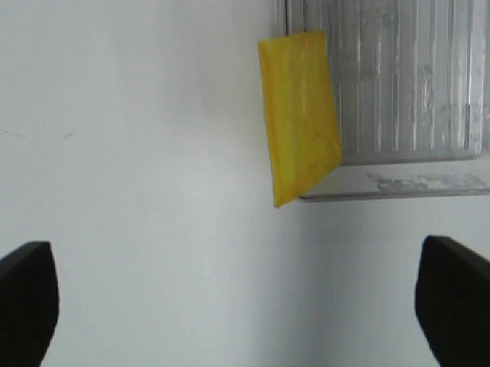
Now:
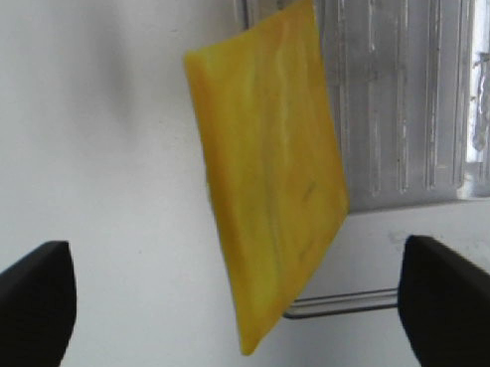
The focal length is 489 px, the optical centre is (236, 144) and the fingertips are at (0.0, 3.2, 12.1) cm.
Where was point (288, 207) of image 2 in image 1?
[303, 135]
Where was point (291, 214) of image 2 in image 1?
[304, 140]
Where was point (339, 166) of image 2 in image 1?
[336, 131]
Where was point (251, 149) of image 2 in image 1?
[286, 95]
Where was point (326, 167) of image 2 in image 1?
[327, 126]
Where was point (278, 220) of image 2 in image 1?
[297, 139]
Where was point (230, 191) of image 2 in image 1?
[274, 109]
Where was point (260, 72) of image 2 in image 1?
[293, 58]
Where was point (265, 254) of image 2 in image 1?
[289, 154]
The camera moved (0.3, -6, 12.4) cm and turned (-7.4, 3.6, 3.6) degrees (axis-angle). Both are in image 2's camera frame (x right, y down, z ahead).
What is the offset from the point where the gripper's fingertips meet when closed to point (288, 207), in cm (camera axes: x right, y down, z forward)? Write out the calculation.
In image 1: (303, 135)
Lens distortion: small
With the camera's turn undone = (303, 135) rotated by (7.4, -3.6, -3.6) degrees = (270, 68)
Shift in y = 68 - 207 = -139 px
Pixels from centre = 68 - 144 = -76 px
Depth = (focal length * move down - pixels from centre * move ahead) / shift = (489 * (-6) - (-76) * 12.4) / (-139) = (-2934 - (-942.4)) / (-139) = -1991.6 / (-139) = 14.3 cm
Right of the camera = (x - centre x) * depth / focal length = (288 - 236) * 14.3 / 489 = 1.5 cm
Down from the camera = (y - centre y) * depth / focal length = (207 - 144) * 14.3 / 489 = 1.8 cm
Offset = (right, down, depth) - fingertips = (1.5, 1.8, 14.3) - (0.0, 3.2, 12.1) = (1.5, -1.4, 2.2) cm
Would the fingertips close on that exact spot? no
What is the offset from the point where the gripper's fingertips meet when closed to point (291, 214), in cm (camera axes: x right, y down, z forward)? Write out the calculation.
In image 1: (304, 140)
Lens distortion: small
With the camera's turn undone = (304, 140) rotated by (7.4, -3.6, -3.6) degrees = (271, 73)
Shift in y = 73 - 214 = -141 px
Pixels from centre = 73 - 144 = -71 px
Depth = (focal length * move down - pixels from centre * move ahead) / shift = (489 * (-6) - (-71) * 12.4) / (-141) = (-2934 - (-880.4)) / (-141) = -2053.6 / (-141) = 14.6 cm
Right of the camera = (x - centre x) * depth / focal length = (291 - 236) * 14.6 / 489 = 1.6 cm
Down from the camera = (y - centre y) * depth / focal length = (214 - 144) * 14.6 / 489 = 2.1 cm
Offset = (right, down, depth) - fingertips = (1.6, 2.1, 14.6) - (0.0, 3.2, 12.1) = (1.6, -1.1, 2.5) cm
Would the fingertips close on that exact spot? no
